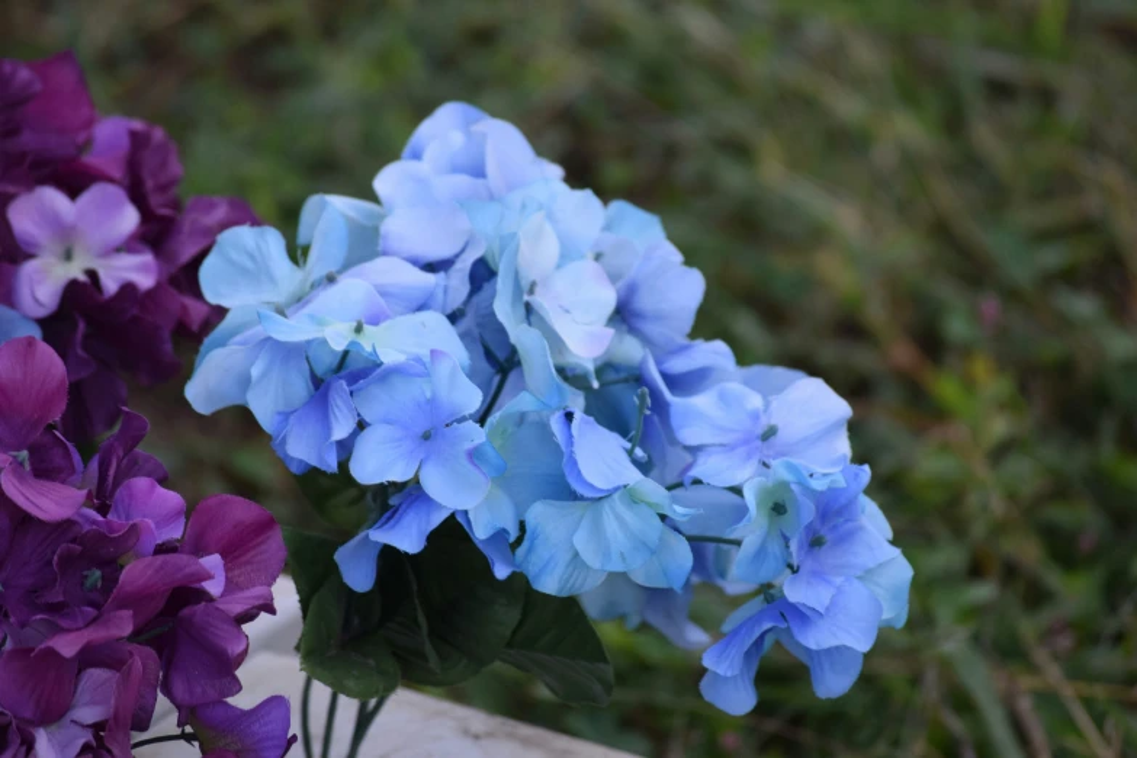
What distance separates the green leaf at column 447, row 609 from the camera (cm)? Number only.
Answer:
48.1
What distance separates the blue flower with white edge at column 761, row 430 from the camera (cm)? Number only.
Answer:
46.5
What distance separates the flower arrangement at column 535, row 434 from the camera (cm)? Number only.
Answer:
45.7
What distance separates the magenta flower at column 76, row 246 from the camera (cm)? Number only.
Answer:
51.1
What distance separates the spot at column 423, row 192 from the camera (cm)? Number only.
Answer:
49.3
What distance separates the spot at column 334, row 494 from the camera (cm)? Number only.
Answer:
50.3
